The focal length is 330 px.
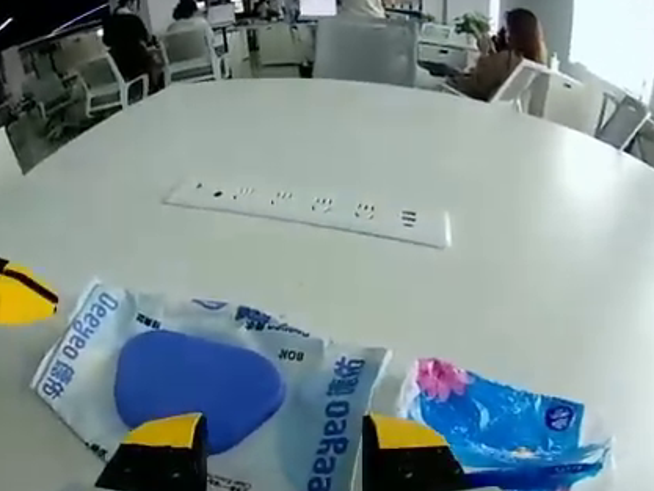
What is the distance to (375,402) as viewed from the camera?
140mm

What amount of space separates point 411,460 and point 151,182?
1.327ft

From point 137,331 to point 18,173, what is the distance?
2036mm

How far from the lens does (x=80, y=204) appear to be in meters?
0.337

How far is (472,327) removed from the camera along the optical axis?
0.703 feet

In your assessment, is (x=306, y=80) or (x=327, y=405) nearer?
(x=327, y=405)

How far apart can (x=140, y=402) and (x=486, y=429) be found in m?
0.196

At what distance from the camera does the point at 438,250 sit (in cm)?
27.5

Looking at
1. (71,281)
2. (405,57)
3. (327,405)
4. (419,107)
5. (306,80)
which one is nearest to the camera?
(327,405)

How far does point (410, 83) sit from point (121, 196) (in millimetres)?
1283

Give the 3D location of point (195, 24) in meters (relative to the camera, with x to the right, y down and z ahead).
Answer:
(-1.008, -1.888, 2.153)

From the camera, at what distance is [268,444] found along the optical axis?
0.135 meters

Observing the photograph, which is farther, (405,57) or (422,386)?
(405,57)

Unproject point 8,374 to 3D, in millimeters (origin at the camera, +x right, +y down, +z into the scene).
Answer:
(-247, 99, 153)

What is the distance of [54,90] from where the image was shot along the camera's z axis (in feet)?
9.567

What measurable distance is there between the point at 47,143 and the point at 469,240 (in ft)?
15.299

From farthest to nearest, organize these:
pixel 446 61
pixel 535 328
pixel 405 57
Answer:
pixel 446 61
pixel 405 57
pixel 535 328

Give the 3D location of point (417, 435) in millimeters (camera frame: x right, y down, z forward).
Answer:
(30, 57, 87)

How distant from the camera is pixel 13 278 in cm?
13.1

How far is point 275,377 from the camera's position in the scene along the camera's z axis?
0.165 meters

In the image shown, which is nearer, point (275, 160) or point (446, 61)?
point (275, 160)

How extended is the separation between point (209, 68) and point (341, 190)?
270.8cm

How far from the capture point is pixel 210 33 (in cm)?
223.4
